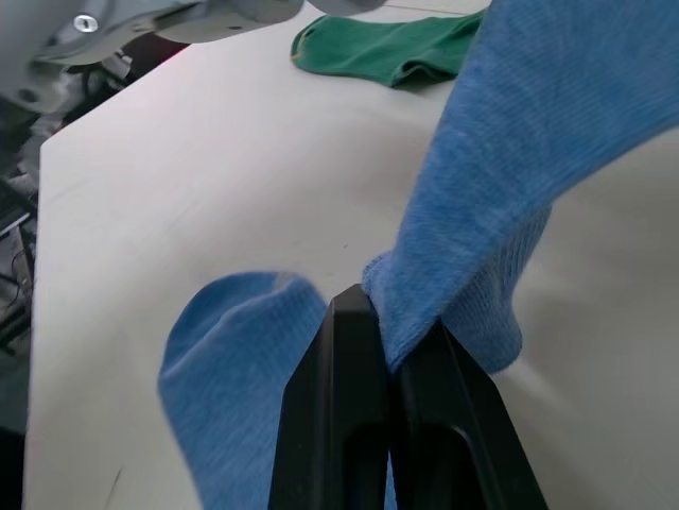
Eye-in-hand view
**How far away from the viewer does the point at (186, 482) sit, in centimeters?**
It's 16.0cm away.

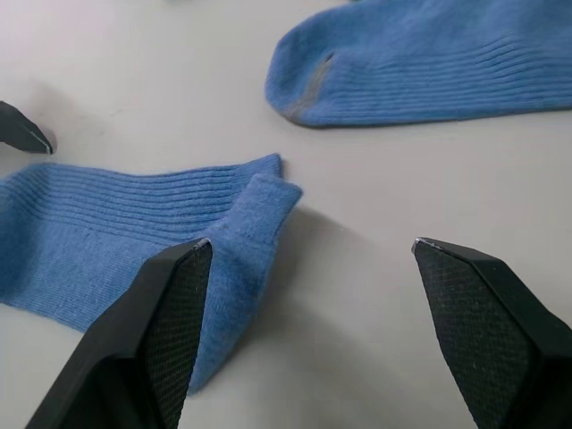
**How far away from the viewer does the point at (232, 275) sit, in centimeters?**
It's 12.2cm away.

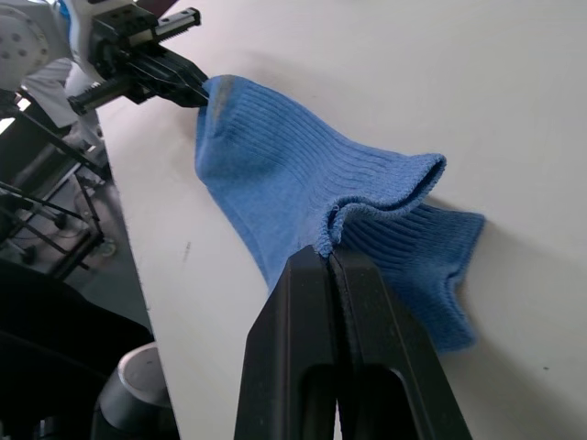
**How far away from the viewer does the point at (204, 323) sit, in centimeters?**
It's 20.4cm away.

